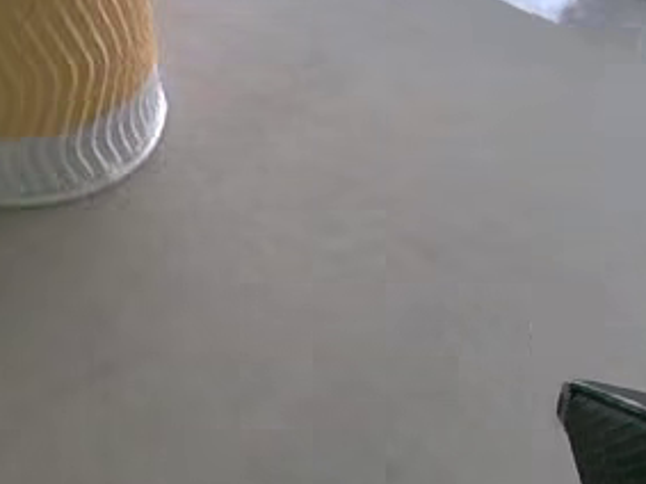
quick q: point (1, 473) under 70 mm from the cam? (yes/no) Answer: No
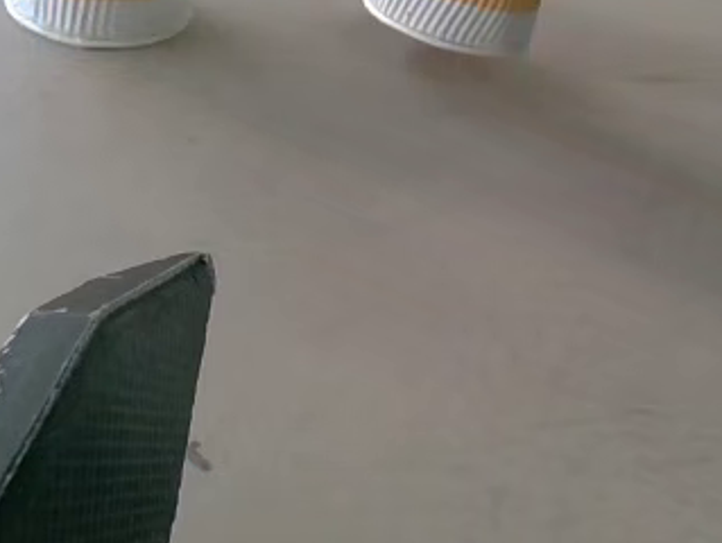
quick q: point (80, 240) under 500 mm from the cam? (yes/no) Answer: Yes
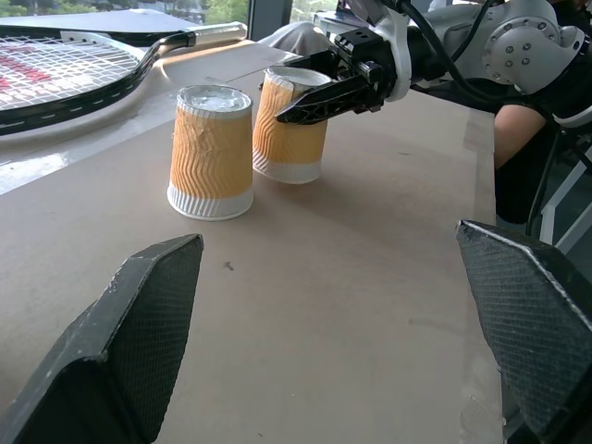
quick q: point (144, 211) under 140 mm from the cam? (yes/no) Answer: No
